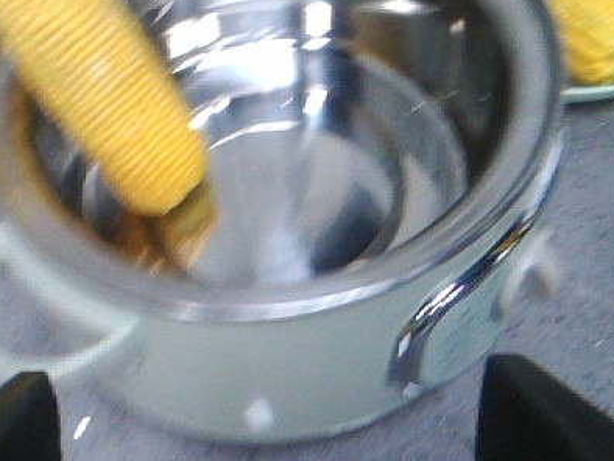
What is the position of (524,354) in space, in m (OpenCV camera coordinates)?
(0.099, 0.057, 0.360)

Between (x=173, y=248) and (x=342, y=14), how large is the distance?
0.482 ft

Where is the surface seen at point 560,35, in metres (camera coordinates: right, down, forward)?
(0.094, -0.073, 0.294)

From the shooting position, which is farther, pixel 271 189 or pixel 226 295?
pixel 271 189

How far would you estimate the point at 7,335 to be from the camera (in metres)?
0.377

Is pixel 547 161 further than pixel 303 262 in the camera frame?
No

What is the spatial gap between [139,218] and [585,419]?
29.3cm

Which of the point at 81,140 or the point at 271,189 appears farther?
the point at 271,189

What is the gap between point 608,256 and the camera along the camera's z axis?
388 millimetres

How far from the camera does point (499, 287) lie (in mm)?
281

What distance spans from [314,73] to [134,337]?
20.7cm

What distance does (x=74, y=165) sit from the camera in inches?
13.10

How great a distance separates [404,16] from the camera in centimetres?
37.7

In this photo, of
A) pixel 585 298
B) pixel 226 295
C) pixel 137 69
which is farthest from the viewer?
pixel 585 298

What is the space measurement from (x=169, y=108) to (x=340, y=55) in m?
0.112

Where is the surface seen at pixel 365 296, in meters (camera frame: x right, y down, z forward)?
(0.018, 0.021, 0.245)

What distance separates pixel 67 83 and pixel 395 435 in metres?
0.204

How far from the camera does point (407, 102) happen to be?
1.274 feet

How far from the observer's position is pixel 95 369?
10.15 inches

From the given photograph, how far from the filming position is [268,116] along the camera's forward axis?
0.413m

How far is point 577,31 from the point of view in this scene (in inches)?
17.56

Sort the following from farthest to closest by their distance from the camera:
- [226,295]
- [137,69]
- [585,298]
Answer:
[585,298], [137,69], [226,295]
